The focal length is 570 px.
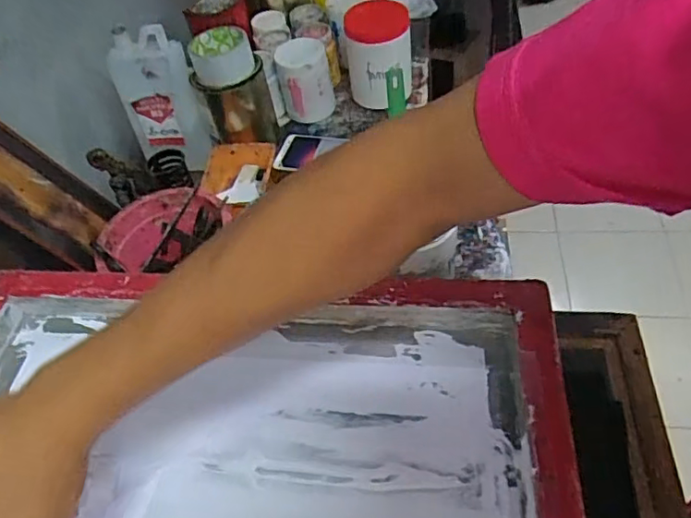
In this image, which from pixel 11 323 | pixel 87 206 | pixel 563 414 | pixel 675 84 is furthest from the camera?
pixel 87 206

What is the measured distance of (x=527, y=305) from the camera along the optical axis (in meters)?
0.460

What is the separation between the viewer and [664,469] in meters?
0.412

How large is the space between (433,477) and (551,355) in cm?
12.6

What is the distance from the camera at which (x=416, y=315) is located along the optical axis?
0.477m

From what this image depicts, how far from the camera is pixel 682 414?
1.360 meters

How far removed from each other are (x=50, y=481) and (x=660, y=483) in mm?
390

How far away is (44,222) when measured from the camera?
0.674 meters

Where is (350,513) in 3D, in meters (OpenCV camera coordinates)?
(0.003, 0.177, 0.402)

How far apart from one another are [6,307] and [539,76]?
49.4 cm

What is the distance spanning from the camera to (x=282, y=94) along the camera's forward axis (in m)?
0.916

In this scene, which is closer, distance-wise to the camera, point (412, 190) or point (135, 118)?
point (412, 190)

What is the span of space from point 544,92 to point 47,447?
29.5cm

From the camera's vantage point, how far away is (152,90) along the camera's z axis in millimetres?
801

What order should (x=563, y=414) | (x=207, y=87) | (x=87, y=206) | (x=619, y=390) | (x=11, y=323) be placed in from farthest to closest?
1. (x=207, y=87)
2. (x=87, y=206)
3. (x=11, y=323)
4. (x=619, y=390)
5. (x=563, y=414)

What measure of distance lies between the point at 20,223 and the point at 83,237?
69mm

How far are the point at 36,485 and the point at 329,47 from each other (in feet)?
2.645

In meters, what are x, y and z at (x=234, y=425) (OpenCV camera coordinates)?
(-0.087, 0.129, 0.448)

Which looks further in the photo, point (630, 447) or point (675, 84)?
point (630, 447)

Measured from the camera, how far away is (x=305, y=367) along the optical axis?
1.569 feet

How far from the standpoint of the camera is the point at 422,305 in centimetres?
47.2

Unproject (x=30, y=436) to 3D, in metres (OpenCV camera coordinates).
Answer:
(-0.162, 0.091, 0.294)

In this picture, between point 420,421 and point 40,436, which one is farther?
point 420,421
